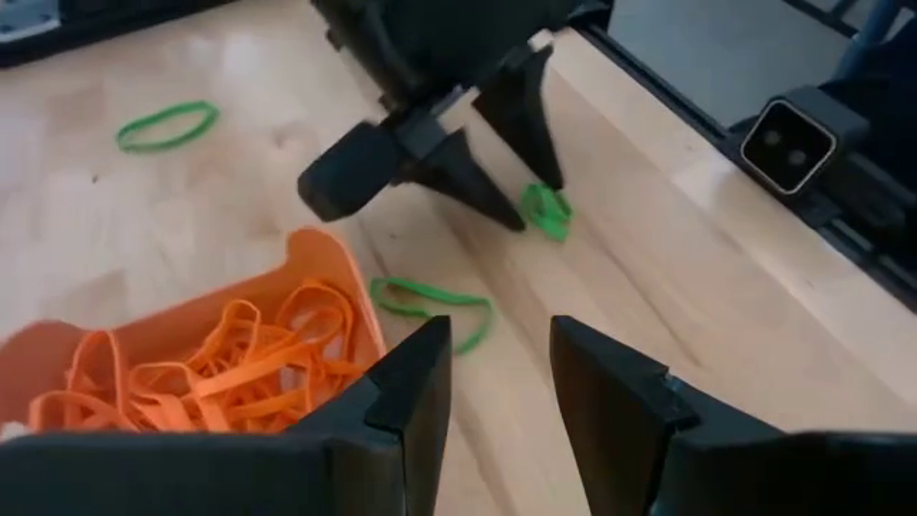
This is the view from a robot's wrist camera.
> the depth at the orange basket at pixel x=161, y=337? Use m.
approximately 0.221 meters
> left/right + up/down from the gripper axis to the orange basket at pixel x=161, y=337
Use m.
0.155 meters left, 0.054 meters down
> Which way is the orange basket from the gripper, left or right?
left
